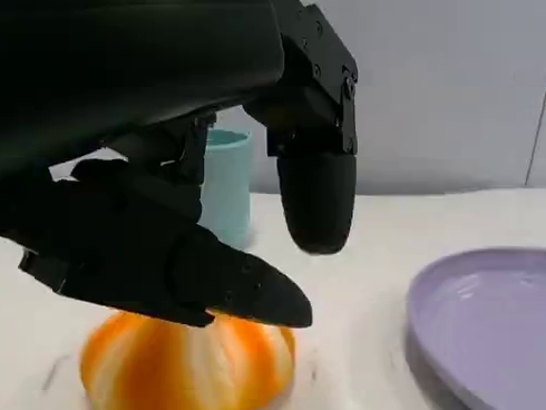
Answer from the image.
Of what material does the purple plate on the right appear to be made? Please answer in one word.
Plastic
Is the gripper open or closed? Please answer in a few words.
The gripper is open.
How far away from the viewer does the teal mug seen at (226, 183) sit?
14.1 inches
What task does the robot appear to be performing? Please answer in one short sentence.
The robot appears to be reaching towards the rounded orange-and-white object on the table.
